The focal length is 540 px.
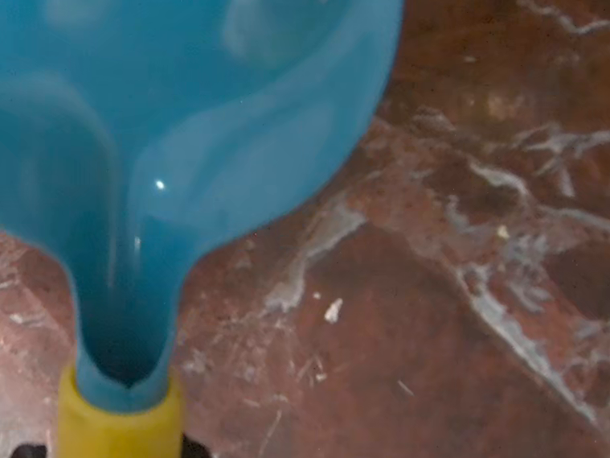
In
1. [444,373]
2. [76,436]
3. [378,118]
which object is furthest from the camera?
[444,373]

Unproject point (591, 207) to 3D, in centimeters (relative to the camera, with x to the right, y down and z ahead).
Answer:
(6.3, -0.7, 16.3)

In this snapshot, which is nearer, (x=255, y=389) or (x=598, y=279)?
(x=255, y=389)

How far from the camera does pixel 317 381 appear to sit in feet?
0.487

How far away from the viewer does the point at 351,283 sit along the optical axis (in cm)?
14.5

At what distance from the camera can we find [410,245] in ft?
0.487

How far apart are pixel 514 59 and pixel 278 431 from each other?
0.326ft

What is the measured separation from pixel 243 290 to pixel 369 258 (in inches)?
1.23

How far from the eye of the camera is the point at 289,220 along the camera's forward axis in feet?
0.445

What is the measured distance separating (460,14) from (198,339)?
9.2 centimetres

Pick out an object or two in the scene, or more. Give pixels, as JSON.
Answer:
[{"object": "dark blue rake", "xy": [110, 5]}]

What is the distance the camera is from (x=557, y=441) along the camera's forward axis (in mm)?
177

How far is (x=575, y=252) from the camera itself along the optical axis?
16.5 centimetres

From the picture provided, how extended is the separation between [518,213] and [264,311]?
65 mm

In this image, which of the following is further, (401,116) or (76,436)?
(401,116)

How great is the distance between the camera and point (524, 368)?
0.551 ft

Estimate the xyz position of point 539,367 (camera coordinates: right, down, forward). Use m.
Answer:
(0.053, 0.030, 0.169)

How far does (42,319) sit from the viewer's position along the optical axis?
0.119 meters
